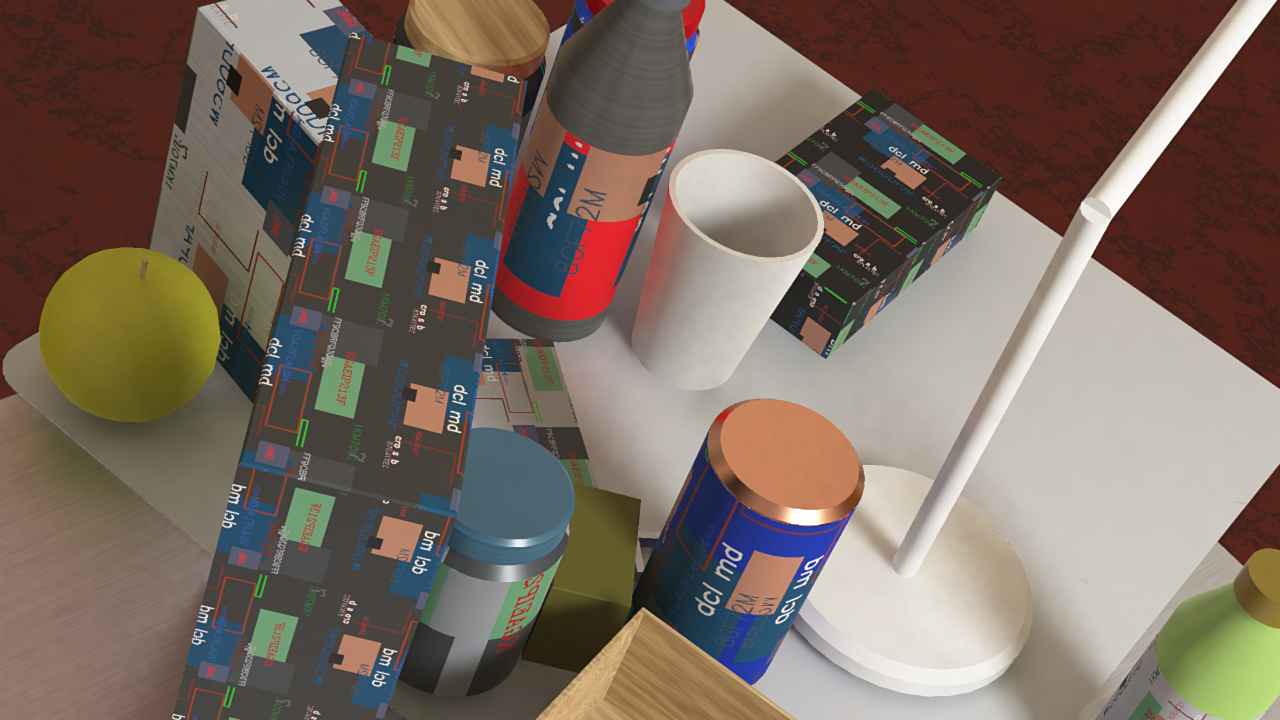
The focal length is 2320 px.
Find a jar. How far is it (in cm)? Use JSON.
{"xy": [492, 566], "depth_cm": 88.0}
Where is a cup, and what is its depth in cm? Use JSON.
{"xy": [712, 281], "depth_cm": 104.4}
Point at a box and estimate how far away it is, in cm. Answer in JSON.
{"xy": [876, 215], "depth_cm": 117.6}
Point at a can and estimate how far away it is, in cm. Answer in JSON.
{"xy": [751, 531], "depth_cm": 90.3}
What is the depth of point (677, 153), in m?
1.226
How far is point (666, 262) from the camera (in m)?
1.058
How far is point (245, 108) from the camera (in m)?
0.945
